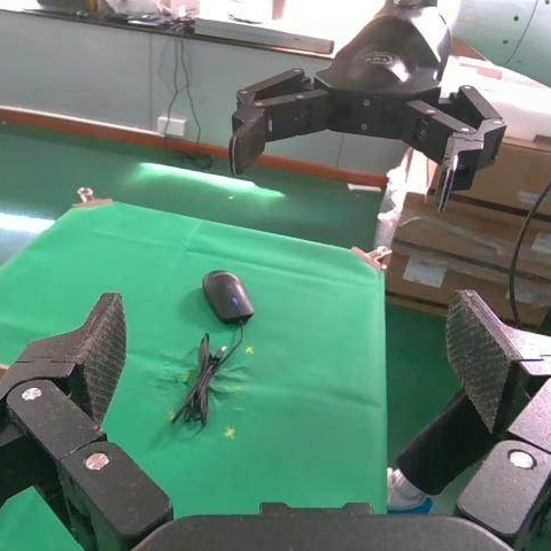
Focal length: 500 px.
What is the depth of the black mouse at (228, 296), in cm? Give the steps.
Actual size ≈ 5.8 cm
Edge pixels: (210, 304), (246, 289)
Apparent size = √((246 − 210)² + (304 − 289)²) = 39 px
Depth = focal length × actual size ÷ apparent size = 500 × 5.8 ÷ 39 = 74.4 cm
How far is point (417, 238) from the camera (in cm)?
179.5
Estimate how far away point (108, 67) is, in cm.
282.2
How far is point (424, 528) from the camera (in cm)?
6.9
